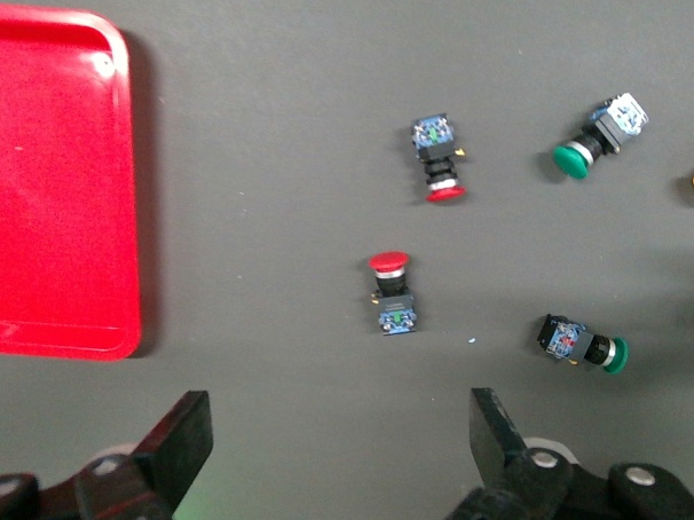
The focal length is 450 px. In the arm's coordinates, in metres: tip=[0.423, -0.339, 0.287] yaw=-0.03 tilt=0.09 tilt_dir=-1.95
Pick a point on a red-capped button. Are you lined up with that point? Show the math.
Red-capped button: pixel (385, 262)
Going straight down, the gripper lands at: (369, 262)
Error right in the image: about 0.017 m
Error up in the image: about 0.006 m
Image right, in the arm's axes = (cos(yaw), sin(yaw)) = (cos(-0.03), sin(-0.03)) = (1.000, -0.030)
Image up, in the arm's axes = (-sin(yaw), cos(yaw)) = (0.030, 1.000)
Move = error right * image right + error up * image up = 0.017 * (1.000, -0.030) + 0.006 * (0.030, 1.000) = (0.017, 0.005) m
Goal = tip + move = (0.423, -0.339) + (0.017, 0.005) = (0.440, -0.334) m
Length of the move = sqrt(0.017^2 + 0.005^2) = 0.018 m
Lined up (within 0.02 m)? 0.018 < 0.02, so yes
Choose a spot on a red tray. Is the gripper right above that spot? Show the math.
Red tray: pixel (70, 294)
Going straight down, the gripper lands at: (369, 262)
Error right in the image: about -0.318 m
Error up in the image: about -0.032 m
Image right, in the arm's axes = (cos(yaw), sin(yaw)) = (cos(-0.03), sin(-0.03)) = (1.000, -0.030)
Image up, in the arm's axes = (-sin(yaw), cos(yaw)) = (0.030, 1.000)
Move = error right * image right + error up * image up = -0.318 * (1.000, -0.030) + (-0.032) * (0.030, 1.000) = (-0.319, -0.022) m
Goal = tip + move = (0.423, -0.339) + (-0.319, -0.022) = (0.104, -0.361) m
Length of the move = sqrt((-0.319)^2 + (-0.022)^2) = 0.320 m
Lined up (within 0.02 m)? 0.320 >= 0.02, so no
